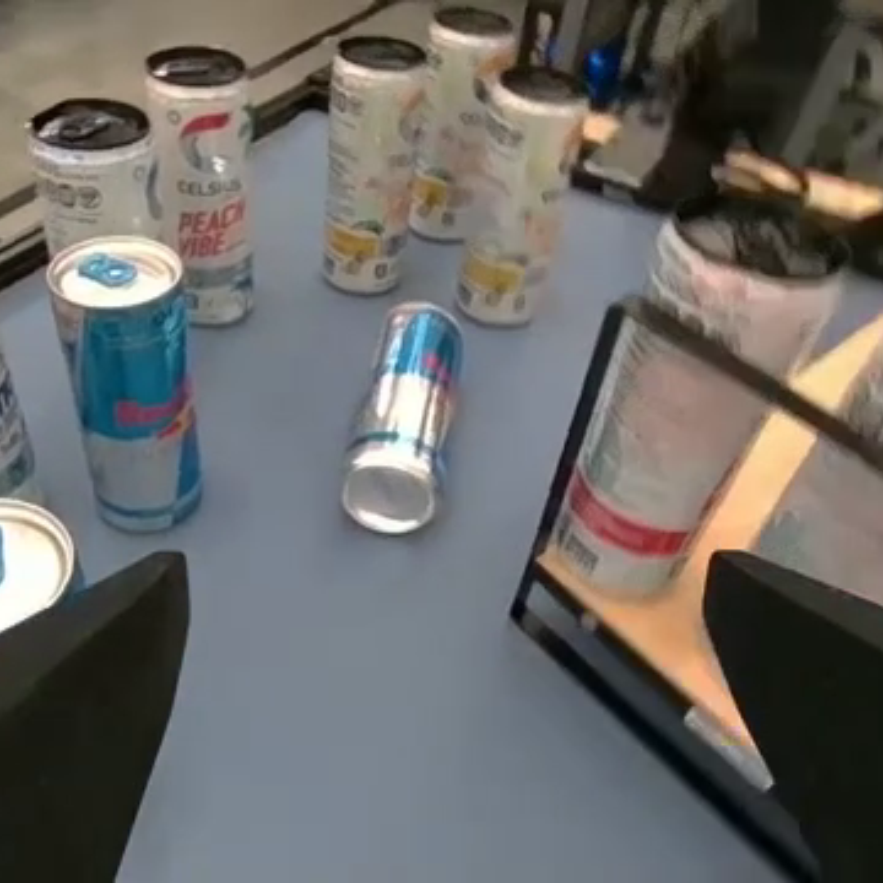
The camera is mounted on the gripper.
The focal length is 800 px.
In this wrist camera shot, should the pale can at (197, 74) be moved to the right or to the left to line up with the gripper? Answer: right
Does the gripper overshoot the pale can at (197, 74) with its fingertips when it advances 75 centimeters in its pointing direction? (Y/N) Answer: Y
